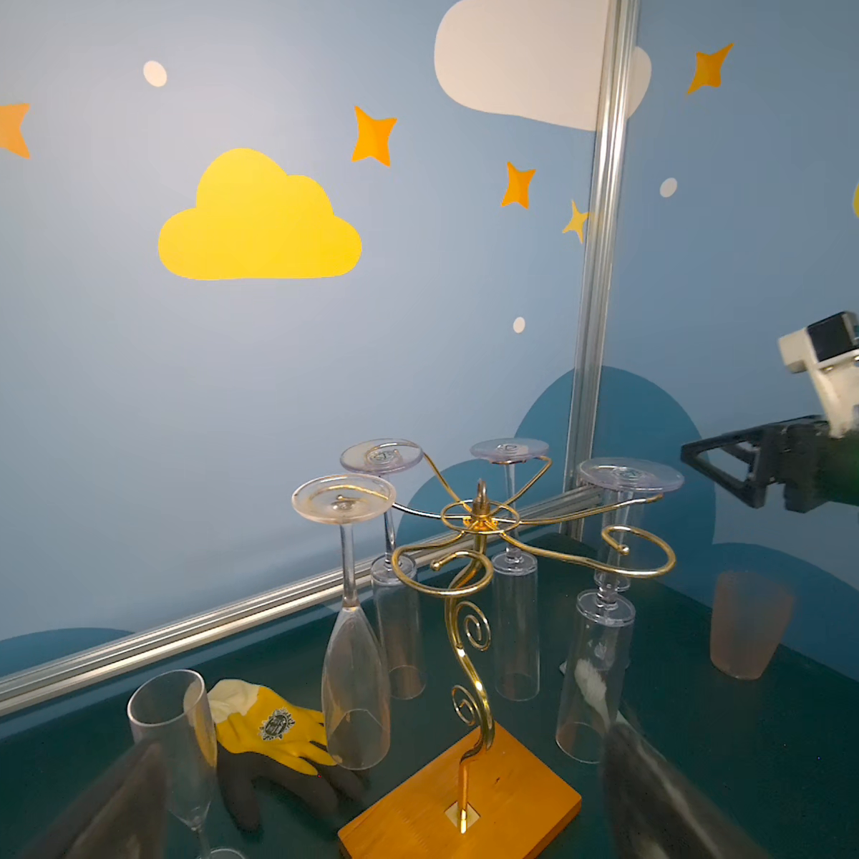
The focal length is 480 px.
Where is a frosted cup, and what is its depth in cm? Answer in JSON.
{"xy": [755, 603], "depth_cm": 60.2}
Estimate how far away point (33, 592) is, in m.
0.568
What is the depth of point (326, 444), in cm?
70.4
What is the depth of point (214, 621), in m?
0.661
